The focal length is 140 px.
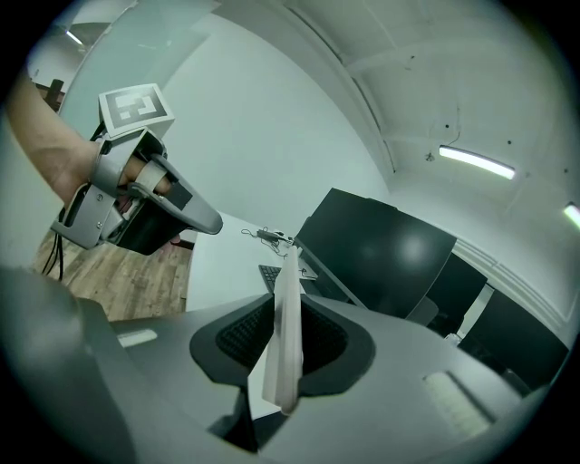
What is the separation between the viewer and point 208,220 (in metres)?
0.131

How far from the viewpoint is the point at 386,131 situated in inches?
80.83

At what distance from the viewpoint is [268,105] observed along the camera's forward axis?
1125mm

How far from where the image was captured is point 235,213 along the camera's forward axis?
143.5 centimetres

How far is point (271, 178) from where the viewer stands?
1.455 meters

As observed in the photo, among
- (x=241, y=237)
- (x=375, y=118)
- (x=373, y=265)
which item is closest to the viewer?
(x=373, y=265)

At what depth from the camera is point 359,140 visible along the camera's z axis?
1831 millimetres

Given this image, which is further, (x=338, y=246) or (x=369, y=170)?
(x=369, y=170)

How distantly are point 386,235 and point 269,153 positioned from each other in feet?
4.494

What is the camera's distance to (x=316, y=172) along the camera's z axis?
5.502 feet

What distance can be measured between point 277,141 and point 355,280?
58.43 inches

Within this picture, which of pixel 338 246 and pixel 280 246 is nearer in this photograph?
pixel 338 246

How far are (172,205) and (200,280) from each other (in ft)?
0.911

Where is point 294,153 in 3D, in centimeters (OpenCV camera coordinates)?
(5.6, -86.7, 145.2)

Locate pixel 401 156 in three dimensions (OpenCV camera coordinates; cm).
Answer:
(254.6, -166.6, 239.3)

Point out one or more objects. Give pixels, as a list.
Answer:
- calculator [285,331]

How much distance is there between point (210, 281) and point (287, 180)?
4.693 ft

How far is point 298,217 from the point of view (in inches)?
71.03
